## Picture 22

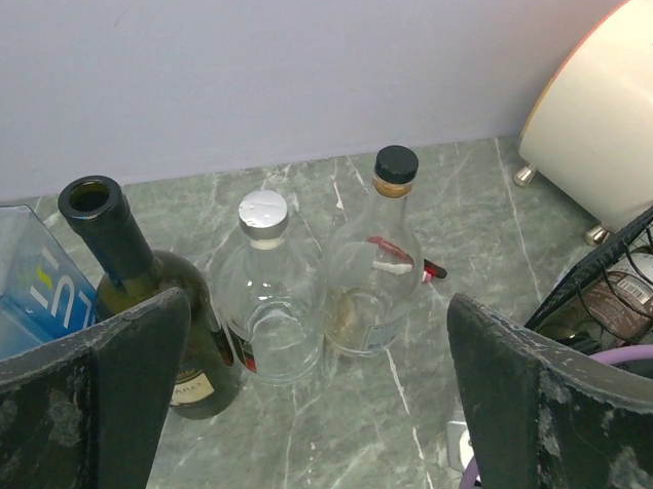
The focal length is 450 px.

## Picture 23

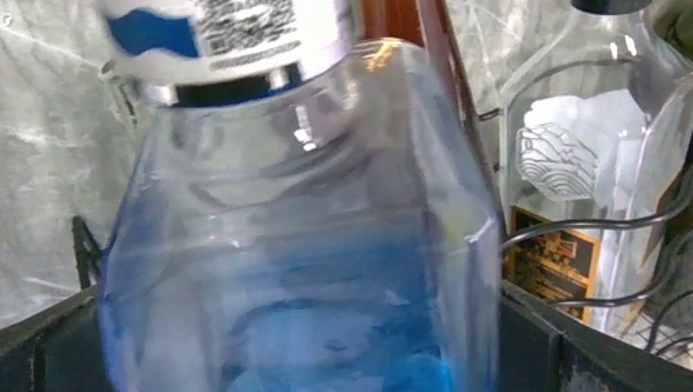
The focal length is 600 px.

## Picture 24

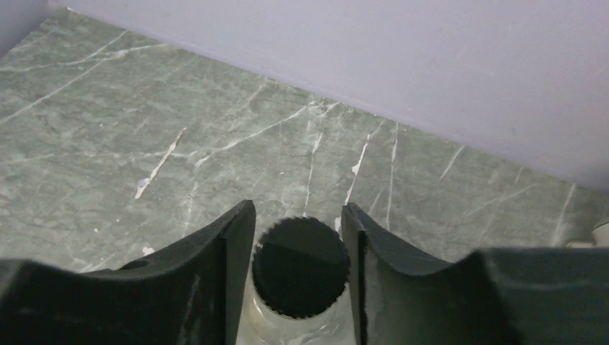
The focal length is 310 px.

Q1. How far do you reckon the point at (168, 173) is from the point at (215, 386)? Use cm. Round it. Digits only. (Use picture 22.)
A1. 34

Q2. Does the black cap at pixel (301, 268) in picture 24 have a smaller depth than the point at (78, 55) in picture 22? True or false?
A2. true

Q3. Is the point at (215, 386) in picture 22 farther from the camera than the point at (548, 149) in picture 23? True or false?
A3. true

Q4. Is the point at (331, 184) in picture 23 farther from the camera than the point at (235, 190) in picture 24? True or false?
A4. false

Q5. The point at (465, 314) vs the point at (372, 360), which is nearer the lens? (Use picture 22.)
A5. point at (465, 314)

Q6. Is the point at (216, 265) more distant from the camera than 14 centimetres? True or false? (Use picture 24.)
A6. false

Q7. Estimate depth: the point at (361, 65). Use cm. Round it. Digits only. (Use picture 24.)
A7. 38

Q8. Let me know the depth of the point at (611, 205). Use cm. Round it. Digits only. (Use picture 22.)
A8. 50

